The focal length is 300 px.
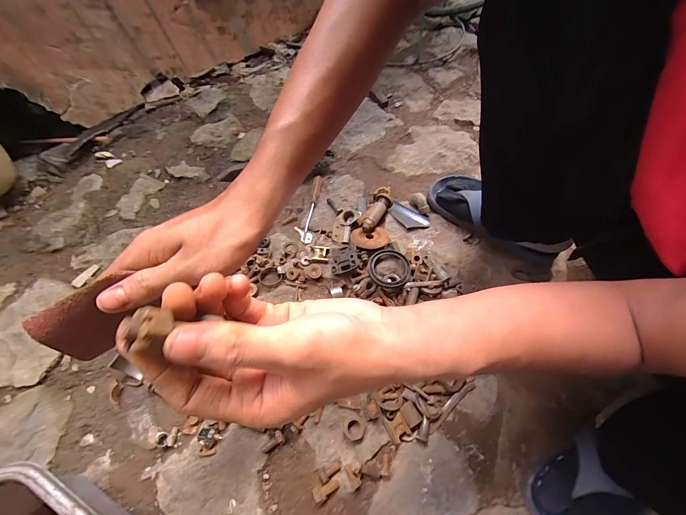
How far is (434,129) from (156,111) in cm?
66.8

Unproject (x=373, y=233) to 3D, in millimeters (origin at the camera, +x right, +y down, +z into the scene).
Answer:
(58, -45, 569)

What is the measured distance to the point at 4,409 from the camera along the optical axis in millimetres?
424

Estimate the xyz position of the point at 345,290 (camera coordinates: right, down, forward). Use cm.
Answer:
(0.4, 5.8, 52.7)

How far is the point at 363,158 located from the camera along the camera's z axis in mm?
671

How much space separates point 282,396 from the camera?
0.15 metres

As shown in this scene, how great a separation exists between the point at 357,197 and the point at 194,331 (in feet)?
1.71

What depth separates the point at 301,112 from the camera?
22.5cm

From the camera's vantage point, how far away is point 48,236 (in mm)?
543

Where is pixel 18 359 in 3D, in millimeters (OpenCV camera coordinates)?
(-495, 155, 456)

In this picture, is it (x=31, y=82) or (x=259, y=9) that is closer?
(x=31, y=82)

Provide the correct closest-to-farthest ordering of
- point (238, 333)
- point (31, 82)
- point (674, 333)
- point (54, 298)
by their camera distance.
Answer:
point (238, 333) → point (674, 333) → point (54, 298) → point (31, 82)

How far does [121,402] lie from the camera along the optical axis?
44.0cm

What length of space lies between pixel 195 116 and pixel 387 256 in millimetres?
567

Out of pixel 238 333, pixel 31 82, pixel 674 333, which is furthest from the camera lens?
pixel 31 82

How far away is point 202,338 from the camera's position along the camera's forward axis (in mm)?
131

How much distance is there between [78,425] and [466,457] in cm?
54.9

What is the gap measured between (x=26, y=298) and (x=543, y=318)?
723 mm

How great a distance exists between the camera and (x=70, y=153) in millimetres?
632

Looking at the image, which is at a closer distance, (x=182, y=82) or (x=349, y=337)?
(x=349, y=337)

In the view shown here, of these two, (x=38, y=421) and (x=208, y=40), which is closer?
(x=38, y=421)

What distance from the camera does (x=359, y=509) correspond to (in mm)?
388

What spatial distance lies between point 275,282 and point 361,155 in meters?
0.35
